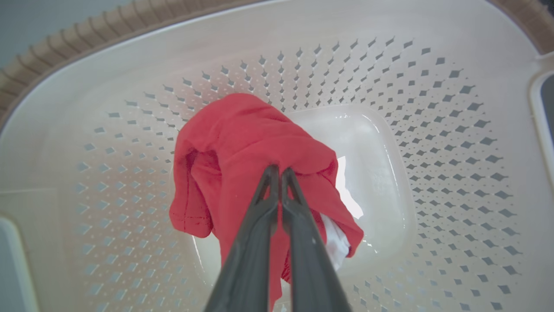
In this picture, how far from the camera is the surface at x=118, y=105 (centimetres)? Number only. 14.5
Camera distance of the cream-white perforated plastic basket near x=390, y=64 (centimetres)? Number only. 18.7
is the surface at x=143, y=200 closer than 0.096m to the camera no
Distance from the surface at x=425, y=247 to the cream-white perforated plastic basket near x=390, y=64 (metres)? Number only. 0.173
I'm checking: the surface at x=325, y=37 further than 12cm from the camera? yes
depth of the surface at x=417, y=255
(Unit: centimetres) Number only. 19.5
